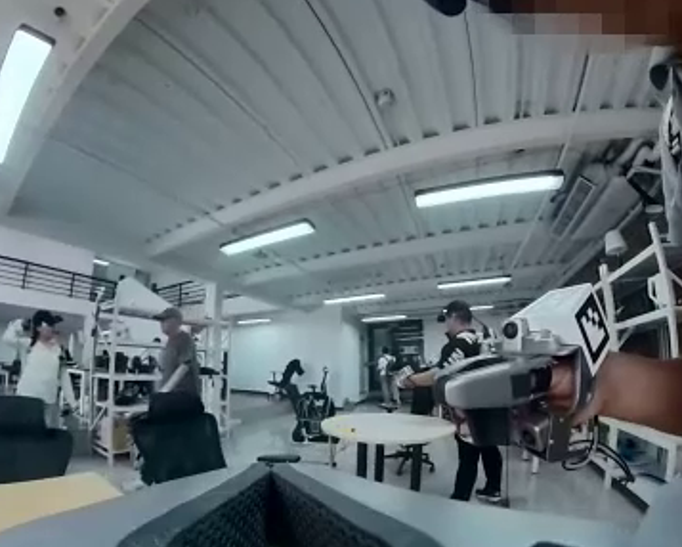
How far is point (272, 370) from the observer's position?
16.301ft

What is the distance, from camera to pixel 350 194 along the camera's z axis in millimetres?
2963

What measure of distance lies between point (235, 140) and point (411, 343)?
15.206 feet

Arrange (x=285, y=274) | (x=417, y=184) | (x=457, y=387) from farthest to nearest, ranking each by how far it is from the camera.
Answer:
1. (x=285, y=274)
2. (x=417, y=184)
3. (x=457, y=387)

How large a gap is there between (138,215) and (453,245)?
154.20 inches

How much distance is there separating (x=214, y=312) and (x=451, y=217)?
12.328ft

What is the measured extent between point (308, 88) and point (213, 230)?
189.8 centimetres

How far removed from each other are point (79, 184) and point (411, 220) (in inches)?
141.73

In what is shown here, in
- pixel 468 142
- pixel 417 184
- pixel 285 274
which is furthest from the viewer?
pixel 285 274

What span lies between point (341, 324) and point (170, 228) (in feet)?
10.150

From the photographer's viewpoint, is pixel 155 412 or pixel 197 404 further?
pixel 197 404

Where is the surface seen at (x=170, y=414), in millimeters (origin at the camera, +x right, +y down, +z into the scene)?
(-863, 725, 1202)

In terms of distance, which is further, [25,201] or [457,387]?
[25,201]

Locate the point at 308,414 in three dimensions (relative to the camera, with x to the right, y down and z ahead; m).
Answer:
(-0.289, 1.443, 2.748)

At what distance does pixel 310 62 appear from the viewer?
1.566m

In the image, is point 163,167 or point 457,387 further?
point 163,167

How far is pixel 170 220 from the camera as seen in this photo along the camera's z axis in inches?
118.34

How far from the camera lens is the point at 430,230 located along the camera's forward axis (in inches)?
151.58

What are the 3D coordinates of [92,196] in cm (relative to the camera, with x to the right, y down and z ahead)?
(-242.8, -90.8, 224.4)

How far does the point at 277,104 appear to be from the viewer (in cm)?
182.8

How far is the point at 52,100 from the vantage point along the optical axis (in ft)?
3.534

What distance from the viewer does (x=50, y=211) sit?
2225 mm

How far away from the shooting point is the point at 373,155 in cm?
241.4
